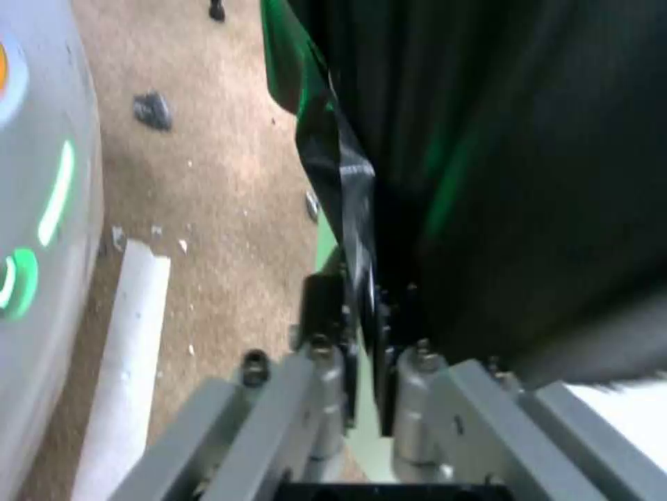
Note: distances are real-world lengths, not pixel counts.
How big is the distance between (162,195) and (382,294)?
46.2 cm

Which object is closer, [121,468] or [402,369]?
[402,369]

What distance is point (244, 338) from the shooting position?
1.493ft

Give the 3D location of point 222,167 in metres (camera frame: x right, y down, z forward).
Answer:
(-0.186, -0.106, 0.568)

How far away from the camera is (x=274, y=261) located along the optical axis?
21.09 inches

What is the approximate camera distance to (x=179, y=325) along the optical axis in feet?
1.369

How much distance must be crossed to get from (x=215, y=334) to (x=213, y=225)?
134 mm

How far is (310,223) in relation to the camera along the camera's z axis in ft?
1.991

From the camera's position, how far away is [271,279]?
0.518m

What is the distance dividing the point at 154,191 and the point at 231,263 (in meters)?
0.133

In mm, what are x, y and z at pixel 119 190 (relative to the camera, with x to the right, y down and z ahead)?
(-292, -62, 458)

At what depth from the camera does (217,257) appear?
48.6 cm

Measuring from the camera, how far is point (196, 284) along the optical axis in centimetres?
45.2

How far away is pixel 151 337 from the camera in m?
0.395

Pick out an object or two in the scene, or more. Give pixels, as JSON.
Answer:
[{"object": "thin hem", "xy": [364, 307]}]

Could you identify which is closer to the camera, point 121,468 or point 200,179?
point 121,468

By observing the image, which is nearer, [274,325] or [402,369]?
[402,369]

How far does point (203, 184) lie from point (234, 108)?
17.4 cm
